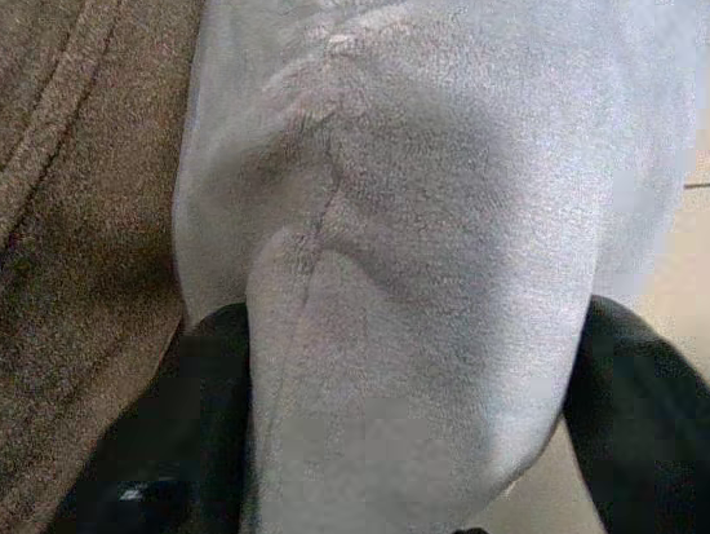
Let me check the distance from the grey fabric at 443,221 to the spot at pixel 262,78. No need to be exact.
Around 35 millimetres, point to point.
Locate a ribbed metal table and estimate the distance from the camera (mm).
This image doesn't seem to have a ribbed metal table in it.
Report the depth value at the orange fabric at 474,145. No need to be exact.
No orange fabric in view, so I can't say.
